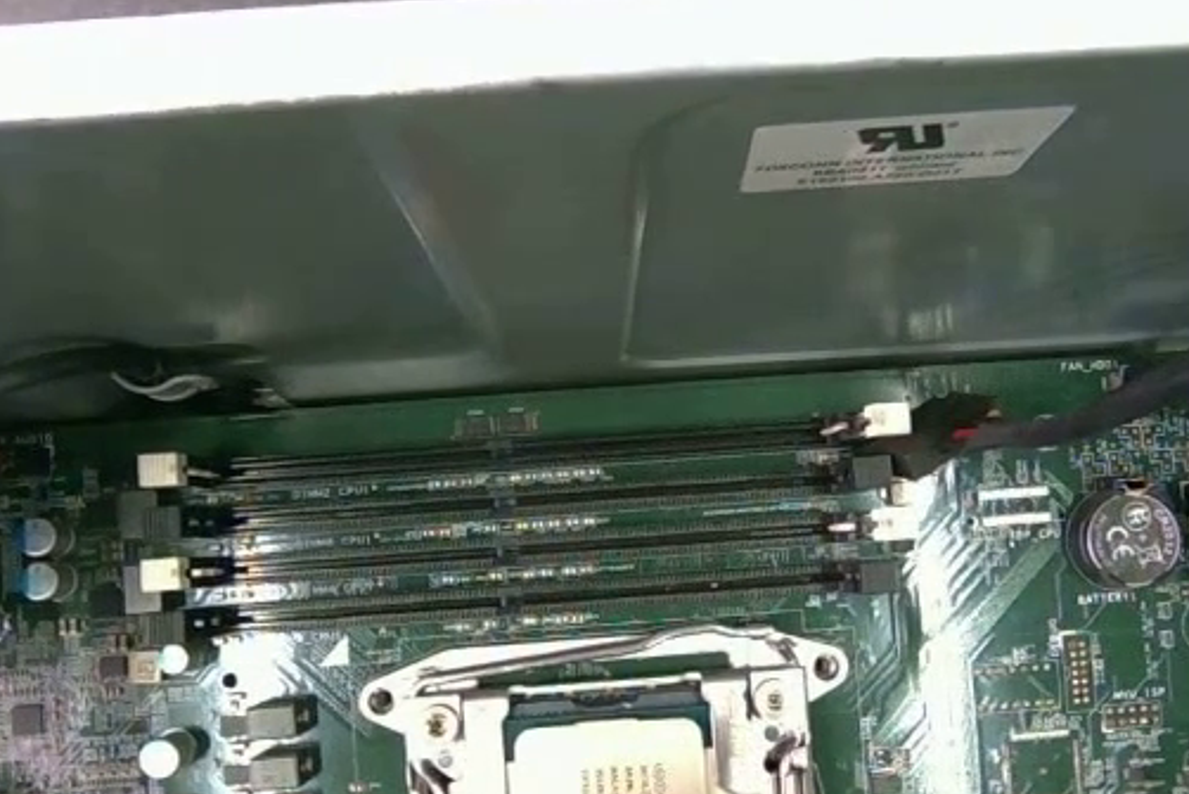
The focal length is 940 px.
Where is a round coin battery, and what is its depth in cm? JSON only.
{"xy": [1121, 539], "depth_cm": 19.6}
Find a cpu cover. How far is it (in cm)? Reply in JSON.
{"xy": [600, 683], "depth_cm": 19.1}
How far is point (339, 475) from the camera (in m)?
0.198
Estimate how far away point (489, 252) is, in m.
0.121
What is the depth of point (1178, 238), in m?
0.129
